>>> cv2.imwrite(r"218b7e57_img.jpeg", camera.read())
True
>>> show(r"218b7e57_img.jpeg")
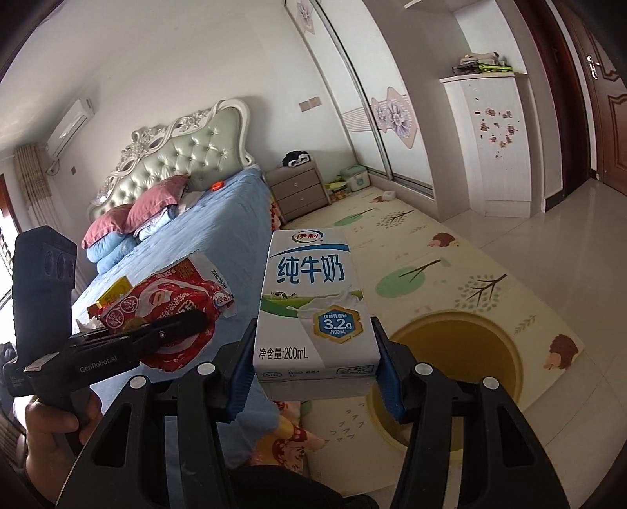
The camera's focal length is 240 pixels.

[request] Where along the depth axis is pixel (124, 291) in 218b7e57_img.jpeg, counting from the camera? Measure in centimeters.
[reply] roughly 50.7 cm
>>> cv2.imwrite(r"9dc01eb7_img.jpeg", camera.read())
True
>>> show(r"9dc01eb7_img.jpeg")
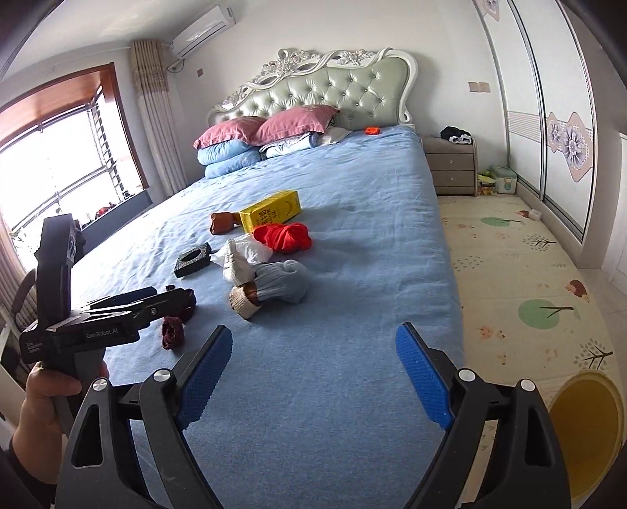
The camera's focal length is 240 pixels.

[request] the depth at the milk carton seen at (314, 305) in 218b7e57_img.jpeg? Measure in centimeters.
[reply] roughly 11.1 cm
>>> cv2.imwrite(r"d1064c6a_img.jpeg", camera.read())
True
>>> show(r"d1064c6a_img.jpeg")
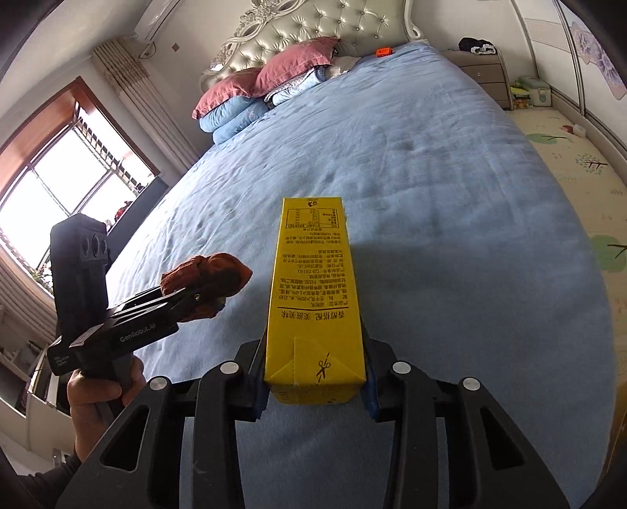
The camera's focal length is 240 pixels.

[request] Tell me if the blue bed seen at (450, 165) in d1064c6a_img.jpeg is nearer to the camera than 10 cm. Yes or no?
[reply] no
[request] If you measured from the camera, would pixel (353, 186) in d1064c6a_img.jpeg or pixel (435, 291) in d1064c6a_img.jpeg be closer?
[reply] pixel (435, 291) in d1064c6a_img.jpeg
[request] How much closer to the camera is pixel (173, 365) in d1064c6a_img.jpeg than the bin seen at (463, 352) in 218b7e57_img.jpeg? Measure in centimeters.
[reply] 22.8 cm
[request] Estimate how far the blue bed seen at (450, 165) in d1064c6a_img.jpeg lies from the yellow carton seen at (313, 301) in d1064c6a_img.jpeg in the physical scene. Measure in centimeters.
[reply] roughly 19.2 cm
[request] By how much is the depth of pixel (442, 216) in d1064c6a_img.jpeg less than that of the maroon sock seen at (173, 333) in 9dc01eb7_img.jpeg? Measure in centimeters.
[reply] 5.1 cm
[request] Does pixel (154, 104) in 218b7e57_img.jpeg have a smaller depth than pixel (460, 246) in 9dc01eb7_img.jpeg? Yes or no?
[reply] no
